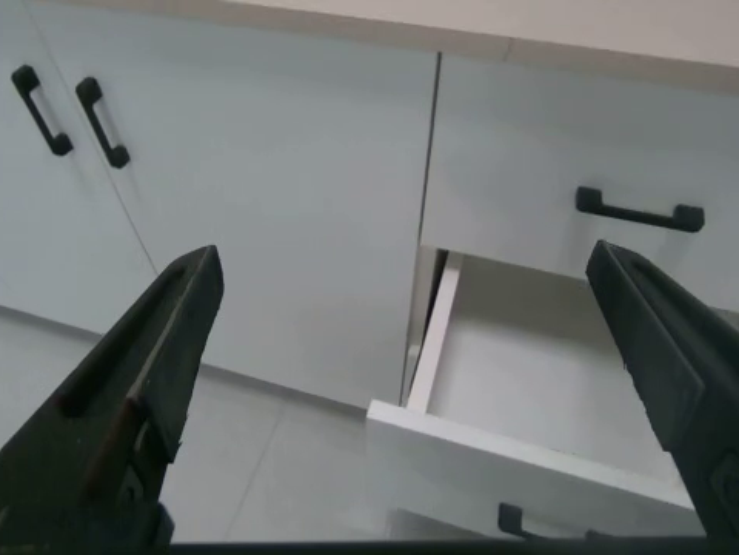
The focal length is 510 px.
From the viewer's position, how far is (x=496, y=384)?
0.604m

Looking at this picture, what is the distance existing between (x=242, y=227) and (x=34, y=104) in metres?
0.238

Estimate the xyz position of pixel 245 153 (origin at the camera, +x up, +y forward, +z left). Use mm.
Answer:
(120, 488, 121)

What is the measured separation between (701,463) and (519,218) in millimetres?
387

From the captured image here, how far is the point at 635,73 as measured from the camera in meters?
0.335

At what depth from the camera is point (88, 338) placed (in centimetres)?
93.6

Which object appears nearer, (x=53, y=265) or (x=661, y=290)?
(x=661, y=290)

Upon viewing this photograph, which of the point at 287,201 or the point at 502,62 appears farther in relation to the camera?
the point at 287,201

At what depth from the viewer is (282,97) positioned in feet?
1.411

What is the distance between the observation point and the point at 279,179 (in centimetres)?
50.1

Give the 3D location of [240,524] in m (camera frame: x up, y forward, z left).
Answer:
(-0.379, 0.761, 0.199)

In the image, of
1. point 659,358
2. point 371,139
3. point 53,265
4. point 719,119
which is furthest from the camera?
point 53,265

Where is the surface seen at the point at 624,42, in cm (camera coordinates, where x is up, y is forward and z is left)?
(15.6, 33.3, -16.9)

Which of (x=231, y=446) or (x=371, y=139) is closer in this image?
(x=371, y=139)

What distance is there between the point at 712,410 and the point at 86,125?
0.592m

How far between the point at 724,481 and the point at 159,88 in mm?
499

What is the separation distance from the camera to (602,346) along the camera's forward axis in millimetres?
641

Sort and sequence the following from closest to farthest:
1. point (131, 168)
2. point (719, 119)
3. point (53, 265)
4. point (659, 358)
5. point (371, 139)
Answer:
point (659, 358)
point (719, 119)
point (371, 139)
point (131, 168)
point (53, 265)

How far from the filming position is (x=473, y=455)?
392mm

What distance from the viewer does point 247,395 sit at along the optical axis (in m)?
0.877

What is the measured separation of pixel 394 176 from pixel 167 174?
25.6 cm

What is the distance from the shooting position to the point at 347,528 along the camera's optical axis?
76.6 cm
